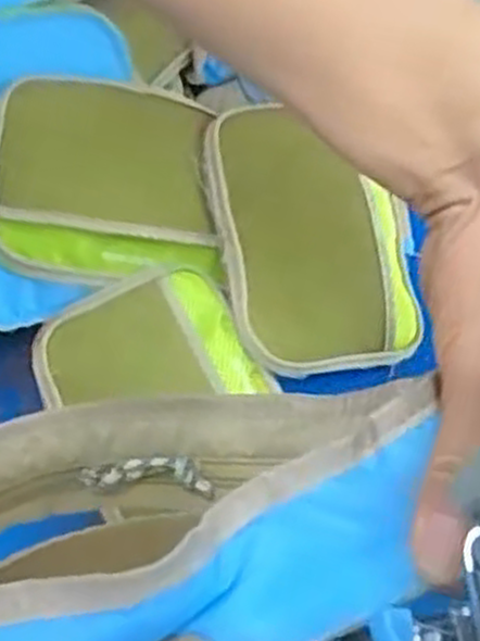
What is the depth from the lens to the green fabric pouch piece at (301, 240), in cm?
56.7
